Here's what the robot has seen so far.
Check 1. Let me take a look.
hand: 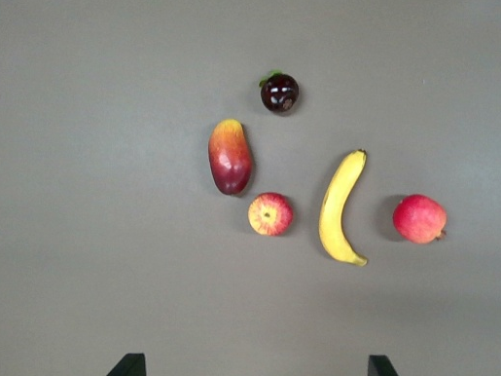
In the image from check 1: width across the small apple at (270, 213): 0.07m.
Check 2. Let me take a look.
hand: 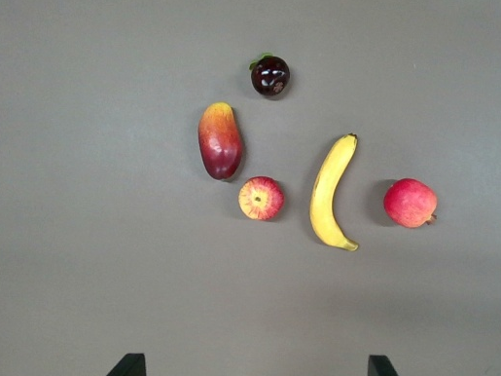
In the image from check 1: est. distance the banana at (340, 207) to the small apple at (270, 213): 0.11m.
